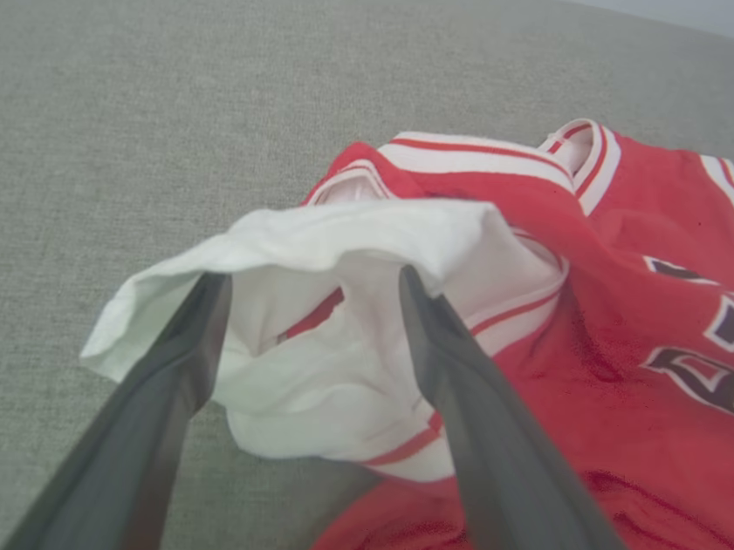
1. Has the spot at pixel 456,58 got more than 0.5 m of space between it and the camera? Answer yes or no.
no
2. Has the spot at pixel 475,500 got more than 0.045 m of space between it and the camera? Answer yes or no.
yes
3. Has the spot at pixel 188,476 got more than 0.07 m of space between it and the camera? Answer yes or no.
yes
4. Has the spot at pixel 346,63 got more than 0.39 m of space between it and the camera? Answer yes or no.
no
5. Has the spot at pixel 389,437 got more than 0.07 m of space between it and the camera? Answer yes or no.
yes
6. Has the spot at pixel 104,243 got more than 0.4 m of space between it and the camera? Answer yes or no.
no
